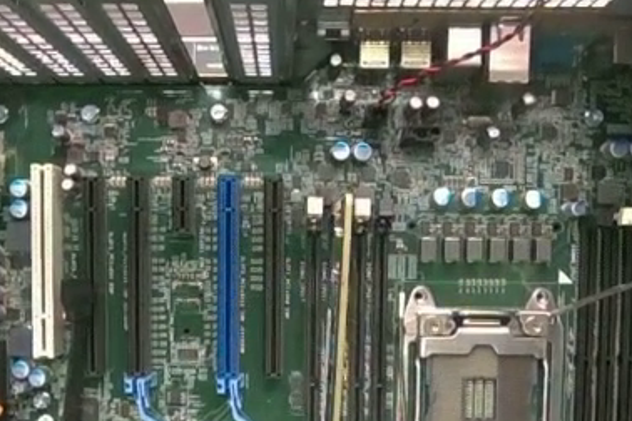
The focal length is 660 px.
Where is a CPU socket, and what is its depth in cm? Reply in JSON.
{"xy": [482, 370], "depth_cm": 30.5}
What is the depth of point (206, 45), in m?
0.25
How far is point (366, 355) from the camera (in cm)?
30.5
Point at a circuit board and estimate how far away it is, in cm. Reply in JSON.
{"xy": [482, 194], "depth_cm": 30.3}
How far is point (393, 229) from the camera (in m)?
0.30
